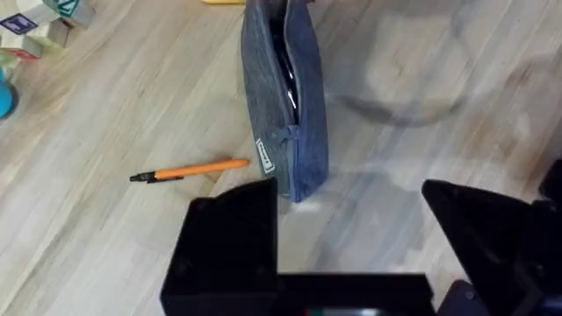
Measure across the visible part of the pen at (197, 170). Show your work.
True size ≈ 14.6 cm
Edge pixels: (130, 180), (248, 163)
Apparent size = √((248 − 130)² + (180 − 163)²) = 119 px
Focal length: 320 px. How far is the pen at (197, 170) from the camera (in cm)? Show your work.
Distance = focal length × true size / apparent size = 320 × 14.6 / 119 = 39.3 cm
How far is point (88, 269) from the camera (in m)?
0.39
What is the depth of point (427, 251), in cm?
36.0
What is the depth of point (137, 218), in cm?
38.9
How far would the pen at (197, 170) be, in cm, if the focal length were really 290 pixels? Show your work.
Distance = focal length × true size / apparent size = 290 × 14.6 / 119 = 35.6 cm
